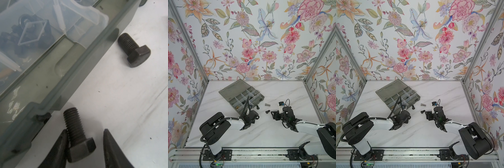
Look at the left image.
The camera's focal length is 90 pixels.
What depth does the camera see the surface at (21,58) at (millimetres)? Digits only.
Answer:
100
The surface at (117,64) vs the black bolt at (78,139): is the first one farther from the camera?
Answer:
yes
Depth check: which is nearer the camera, the surface at (72,118) or the surface at (59,67)?
Answer:
surface at (72,118)
Depth estimate for the surface at (106,67), please. Answer in millimetres. Digits only.
Answer:
120
Find the depth of the surface at (142,19). Answer in millimetres. Digits only.
Answer:
141
